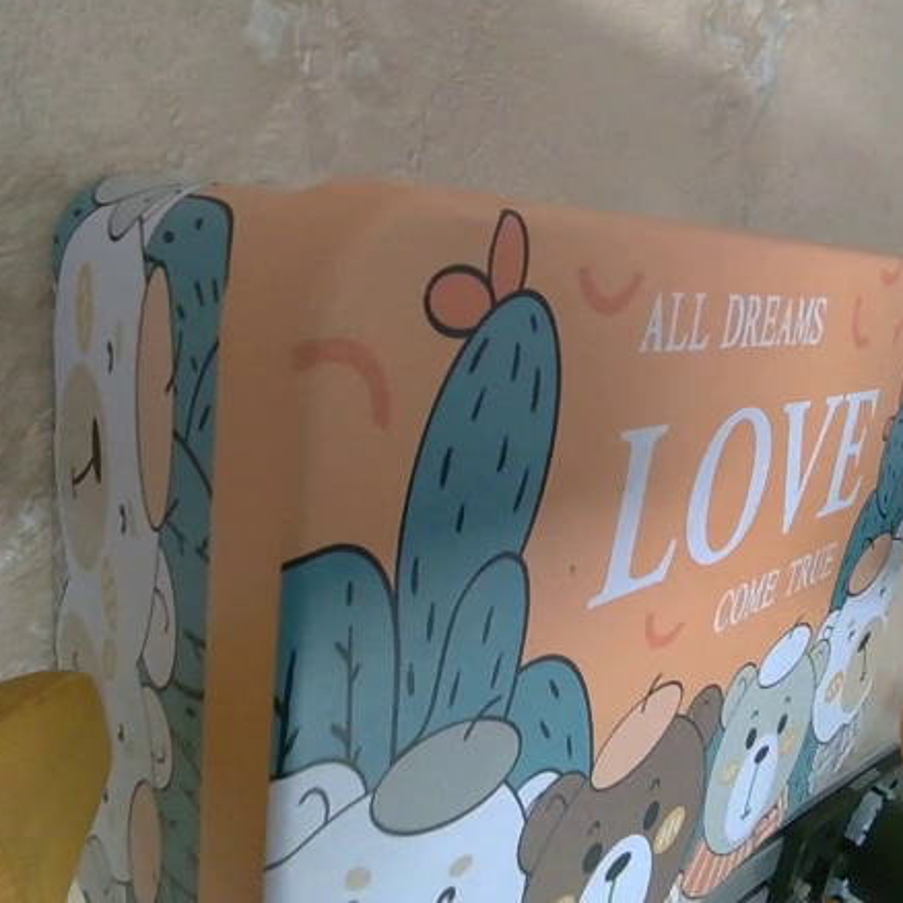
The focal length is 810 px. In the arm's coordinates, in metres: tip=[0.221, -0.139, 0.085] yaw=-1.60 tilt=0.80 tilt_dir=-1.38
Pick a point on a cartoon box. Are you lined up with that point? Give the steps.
Cartoon box: pixel (489, 516)
Spot straight below the gripper: (495, 696)
Error right in the image: about -0.002 m
Error up in the image: about 0.024 m
Image right, in the arm's axes = (cos(yaw), sin(yaw)) = (cos(-1.60), sin(-1.60)) = (-0.029, -1.000)
Image up, in the arm's axes = (-sin(yaw), cos(yaw)) = (1.000, -0.029)
Move = error right * image right + error up * image up = -0.002 * (-0.029, -1.000) + 0.024 * (1.000, -0.029) = (0.024, 0.001) m
New position = tip + move = (0.221, -0.139) + (0.024, 0.001) = (0.245, -0.138) m
Distance to move = sqrt(0.024^2 + 0.001^2) = 0.024 m
Lined up (within 0.02 m)? 0.024 >= 0.02, so no
